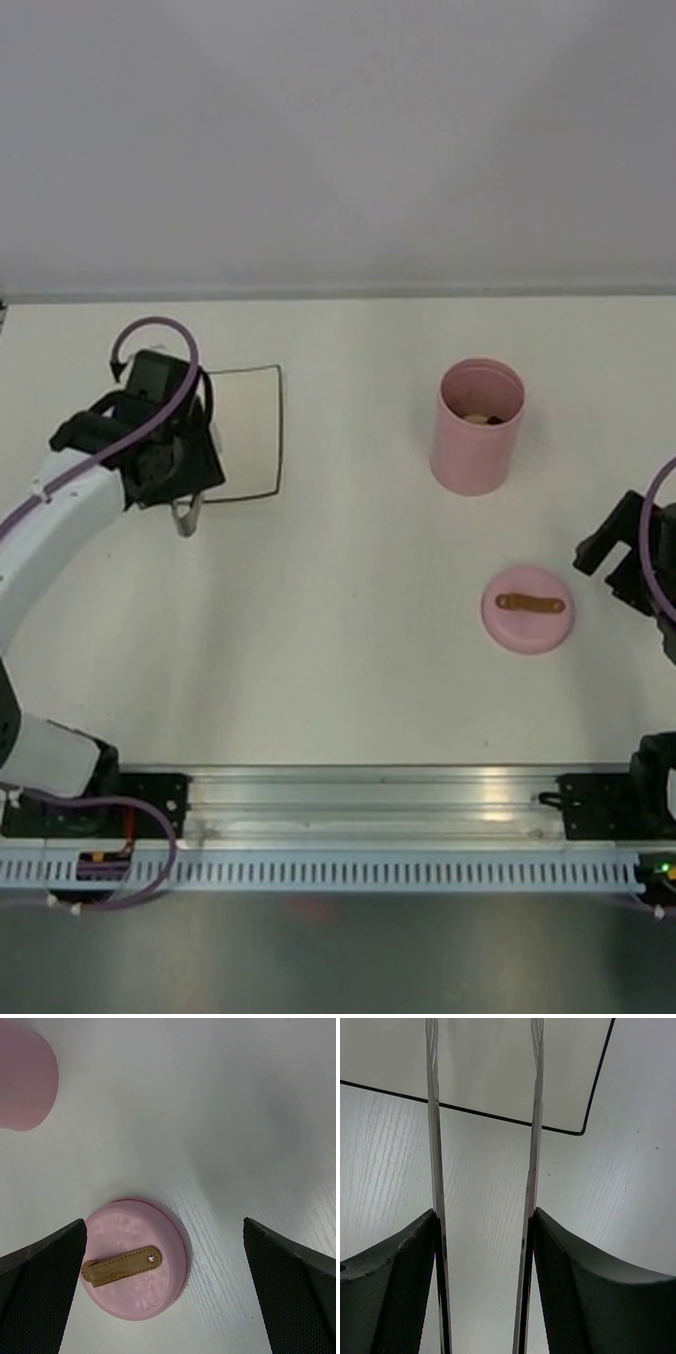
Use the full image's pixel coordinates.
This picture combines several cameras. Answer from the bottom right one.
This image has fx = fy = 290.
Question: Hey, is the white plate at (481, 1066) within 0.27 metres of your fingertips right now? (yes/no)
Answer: yes

